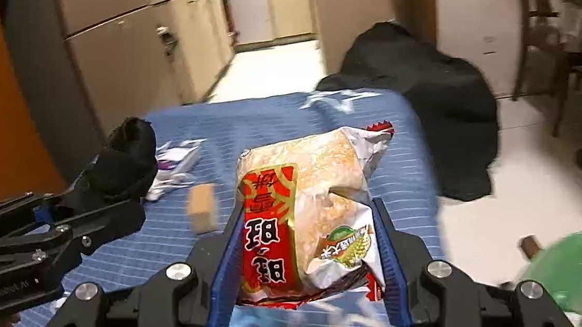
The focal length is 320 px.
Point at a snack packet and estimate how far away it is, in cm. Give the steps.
Pixel: (308, 218)
Opposite edges: (244, 215), (371, 214)
Size in pixels = sqrt((371 - 244)^2 + (215 - 214)^2) = 127 px
Physical size: about 4.3 cm
Distance from the camera = focal length * physical size / size in pixels = 320 * 4.3 / 127 = 10.8 cm
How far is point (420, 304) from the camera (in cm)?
6.4
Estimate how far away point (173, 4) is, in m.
1.595
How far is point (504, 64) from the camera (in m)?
1.484
